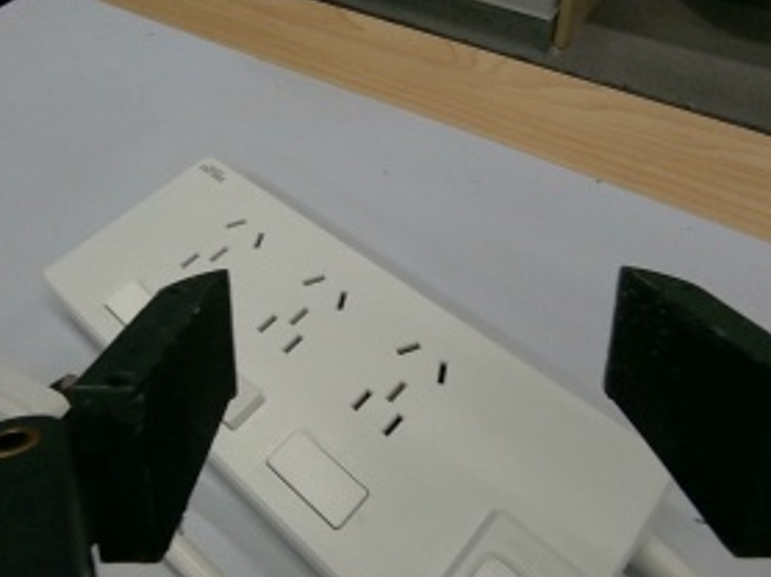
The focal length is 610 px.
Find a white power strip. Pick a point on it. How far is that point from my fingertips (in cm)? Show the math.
Where the fingertips would meet: at (418, 303), depth ≈ 11.2 cm
White power strip: at (339, 353), depth ≈ 19.7 cm
Forward = object depth - fingertip depth = 19.7 - 11.2 = 8.5 cm
Right of the fingertips ≈ -1.9 cm
Down from the fingertips ≈ 2.1 cm
Straight-line distance = √(forward² + right² + down²) = √(8.5² + (-1.9)² + 2.1²) = 9.0 cm
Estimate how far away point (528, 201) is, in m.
0.267
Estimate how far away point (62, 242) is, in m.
0.271
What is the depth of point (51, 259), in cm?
26.6
